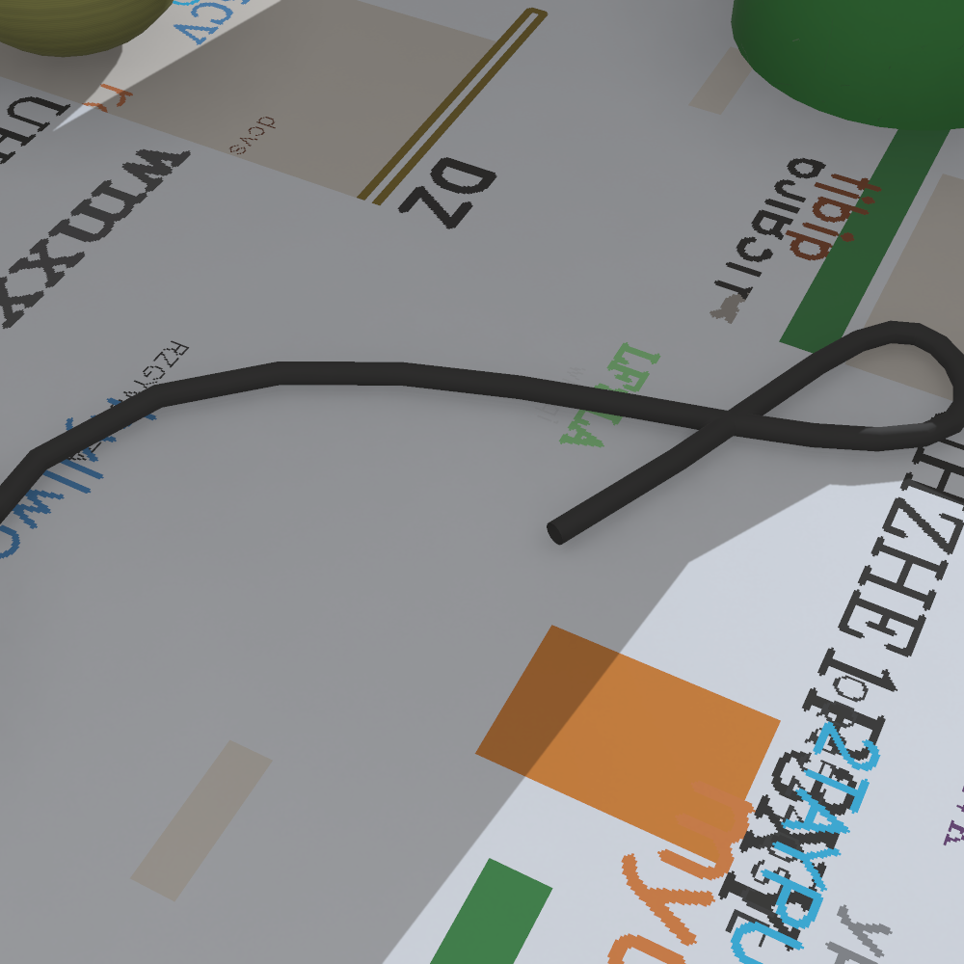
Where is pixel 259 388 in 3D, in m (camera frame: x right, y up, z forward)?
(-0.047, 0.020, 0.321)

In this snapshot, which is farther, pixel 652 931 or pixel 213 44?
pixel 213 44

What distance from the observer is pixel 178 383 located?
31.7 centimetres

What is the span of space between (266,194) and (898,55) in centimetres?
15.6

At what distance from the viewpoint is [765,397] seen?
1.034 feet

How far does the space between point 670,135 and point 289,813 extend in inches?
8.04

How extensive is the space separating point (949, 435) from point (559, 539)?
0.276ft

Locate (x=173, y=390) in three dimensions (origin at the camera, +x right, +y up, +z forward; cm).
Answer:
(-6.4, 1.9, 31.6)

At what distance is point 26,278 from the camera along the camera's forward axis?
13.61 inches

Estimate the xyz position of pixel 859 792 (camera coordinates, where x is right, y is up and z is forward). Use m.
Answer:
(0.064, -0.053, 0.261)

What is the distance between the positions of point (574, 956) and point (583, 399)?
118 millimetres

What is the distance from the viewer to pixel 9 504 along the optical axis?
298 mm

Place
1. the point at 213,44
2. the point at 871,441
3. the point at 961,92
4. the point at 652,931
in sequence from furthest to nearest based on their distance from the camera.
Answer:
the point at 213,44
the point at 961,92
the point at 871,441
the point at 652,931

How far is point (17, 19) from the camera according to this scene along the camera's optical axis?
0.37 m

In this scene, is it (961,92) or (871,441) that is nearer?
(871,441)

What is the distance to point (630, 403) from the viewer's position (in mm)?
314

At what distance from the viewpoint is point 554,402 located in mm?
317

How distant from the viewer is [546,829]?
0.26 meters

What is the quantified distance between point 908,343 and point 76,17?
0.21 m

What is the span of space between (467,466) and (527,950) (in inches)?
4.05

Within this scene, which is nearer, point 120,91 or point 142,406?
point 142,406

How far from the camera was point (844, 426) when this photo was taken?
0.31 m

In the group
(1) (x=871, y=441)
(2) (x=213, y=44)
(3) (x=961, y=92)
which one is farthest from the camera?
(2) (x=213, y=44)
